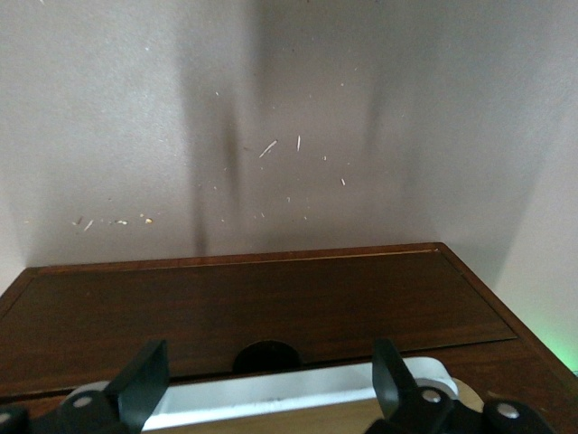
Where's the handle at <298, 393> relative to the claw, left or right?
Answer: Right
